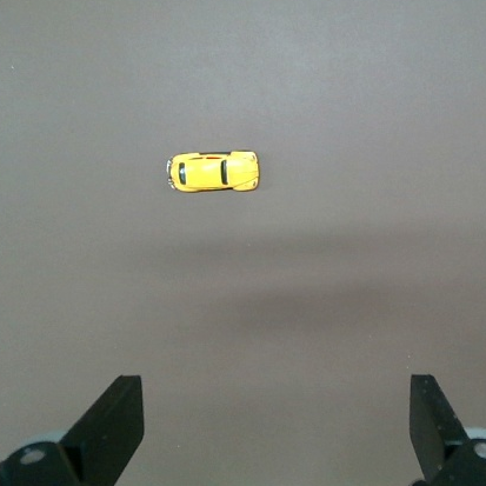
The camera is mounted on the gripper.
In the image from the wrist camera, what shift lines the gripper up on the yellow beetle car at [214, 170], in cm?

9.7 centimeters left, 8.0 centimeters up

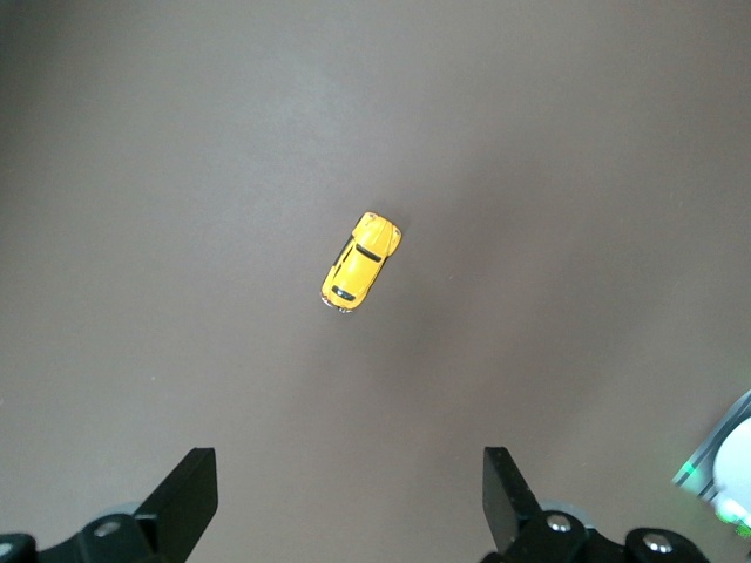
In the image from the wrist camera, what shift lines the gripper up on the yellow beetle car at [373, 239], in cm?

0.4 centimeters right, 8.3 centimeters up

